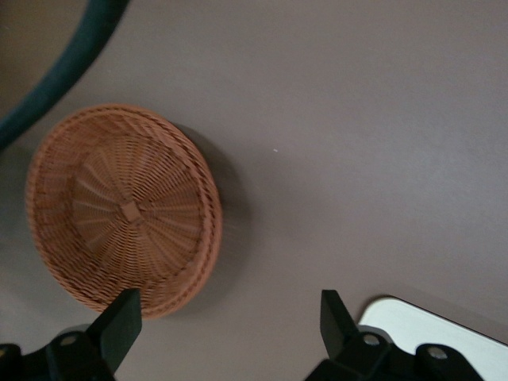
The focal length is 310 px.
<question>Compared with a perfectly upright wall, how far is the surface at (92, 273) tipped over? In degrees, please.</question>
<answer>34°</answer>
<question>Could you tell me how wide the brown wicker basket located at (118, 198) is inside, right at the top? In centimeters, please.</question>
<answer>27.1 cm</answer>
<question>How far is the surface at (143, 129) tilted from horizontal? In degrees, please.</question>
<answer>59°</answer>
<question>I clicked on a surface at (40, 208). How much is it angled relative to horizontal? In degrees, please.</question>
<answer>59°</answer>
